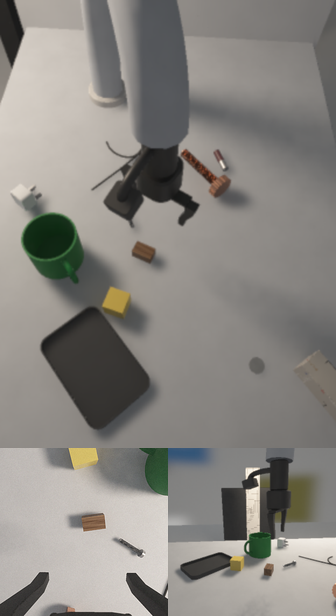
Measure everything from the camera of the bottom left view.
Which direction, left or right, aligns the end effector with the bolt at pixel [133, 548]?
right
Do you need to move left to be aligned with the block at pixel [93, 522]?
No
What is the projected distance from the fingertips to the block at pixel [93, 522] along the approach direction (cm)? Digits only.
10.7
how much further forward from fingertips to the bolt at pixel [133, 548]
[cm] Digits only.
11.9
